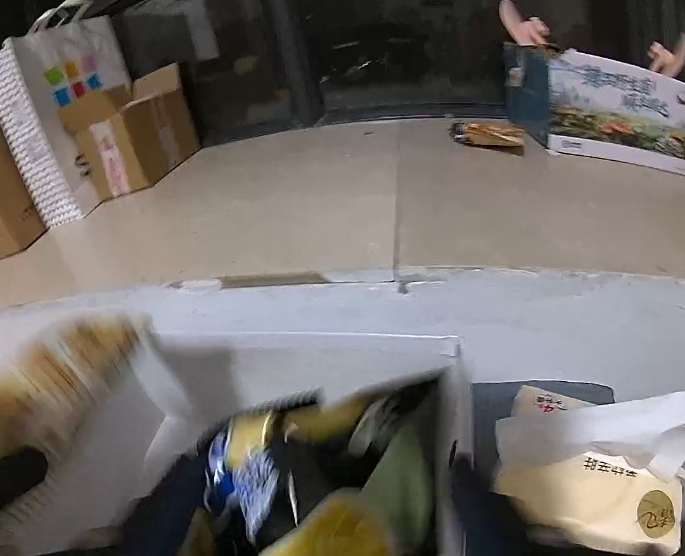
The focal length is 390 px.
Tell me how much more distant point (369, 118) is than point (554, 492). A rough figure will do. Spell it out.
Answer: Five hundred fifty millimetres
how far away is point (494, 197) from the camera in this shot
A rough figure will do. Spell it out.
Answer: Three hundred sixty-two millimetres
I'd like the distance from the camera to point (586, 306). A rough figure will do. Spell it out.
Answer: Two hundred sixty millimetres
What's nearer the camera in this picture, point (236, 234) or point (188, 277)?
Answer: Point (188, 277)
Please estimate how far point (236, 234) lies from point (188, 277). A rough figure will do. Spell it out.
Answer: Seventy-one millimetres
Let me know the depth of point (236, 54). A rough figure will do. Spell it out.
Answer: Six hundred ninety-one millimetres
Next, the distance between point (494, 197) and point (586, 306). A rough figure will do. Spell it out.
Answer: One hundred forty-six millimetres
